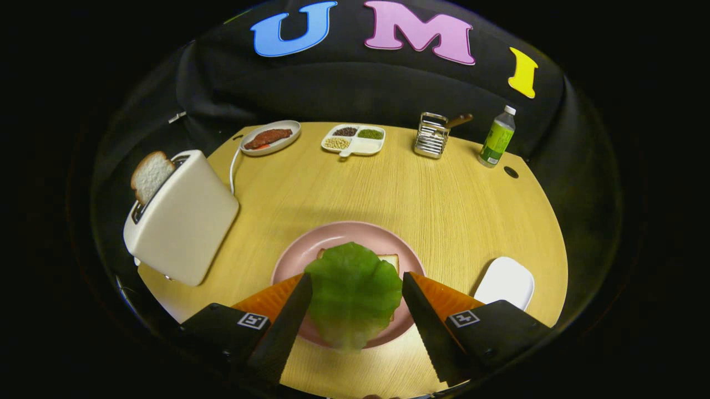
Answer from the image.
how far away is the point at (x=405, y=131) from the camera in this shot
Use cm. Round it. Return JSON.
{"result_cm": 53}
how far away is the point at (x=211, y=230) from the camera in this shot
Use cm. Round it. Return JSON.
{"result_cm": 23}
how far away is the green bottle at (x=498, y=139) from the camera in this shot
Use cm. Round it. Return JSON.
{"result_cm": 33}
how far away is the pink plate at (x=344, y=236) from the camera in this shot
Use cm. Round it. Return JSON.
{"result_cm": 27}
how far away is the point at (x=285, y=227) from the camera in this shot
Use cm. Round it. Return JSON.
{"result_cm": 30}
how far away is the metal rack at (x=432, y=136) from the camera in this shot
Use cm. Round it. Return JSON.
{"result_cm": 38}
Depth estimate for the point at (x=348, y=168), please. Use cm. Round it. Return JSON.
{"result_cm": 40}
